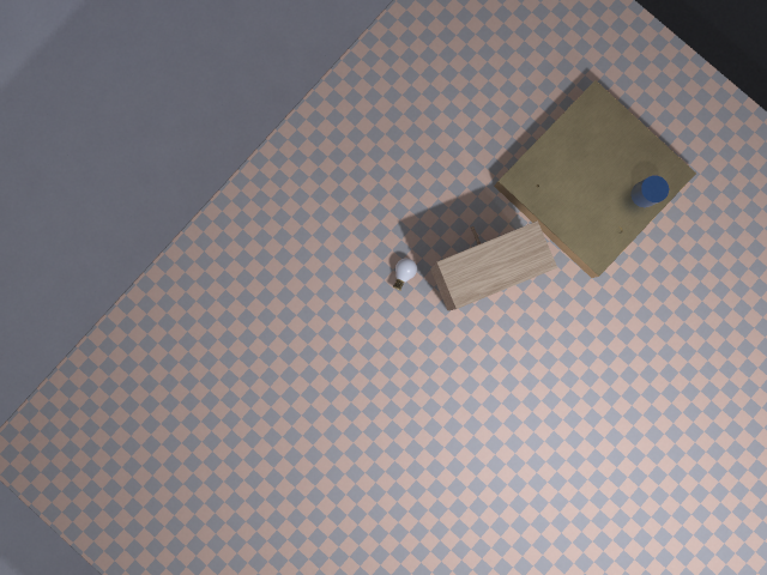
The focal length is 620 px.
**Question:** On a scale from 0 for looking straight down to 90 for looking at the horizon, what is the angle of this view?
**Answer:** 4°

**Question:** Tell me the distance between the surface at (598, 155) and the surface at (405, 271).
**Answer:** 32.2 cm

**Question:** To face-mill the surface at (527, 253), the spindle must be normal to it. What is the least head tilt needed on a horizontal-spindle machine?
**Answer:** 90°

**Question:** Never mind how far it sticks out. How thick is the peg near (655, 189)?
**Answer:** 3.8 cm

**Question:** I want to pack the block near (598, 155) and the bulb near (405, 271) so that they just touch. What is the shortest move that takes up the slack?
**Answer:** 16.5 cm

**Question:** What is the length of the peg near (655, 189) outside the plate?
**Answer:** 3.5 cm

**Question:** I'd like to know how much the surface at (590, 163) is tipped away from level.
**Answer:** 0°

